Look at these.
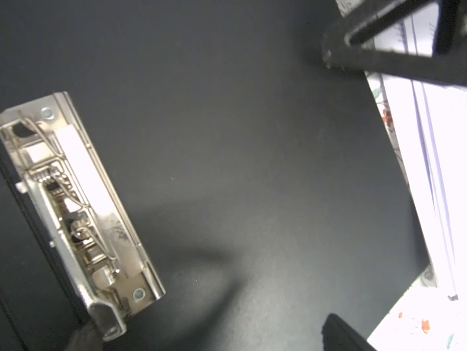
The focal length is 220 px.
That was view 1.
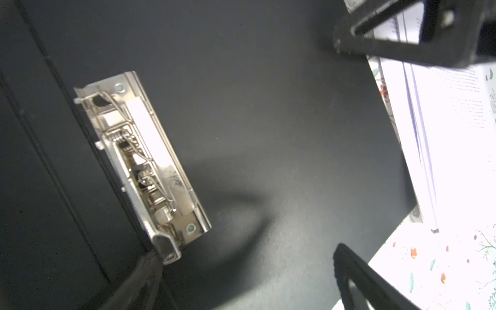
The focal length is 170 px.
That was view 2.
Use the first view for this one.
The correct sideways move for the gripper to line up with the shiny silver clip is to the left.
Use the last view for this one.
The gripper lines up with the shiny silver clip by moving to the left.
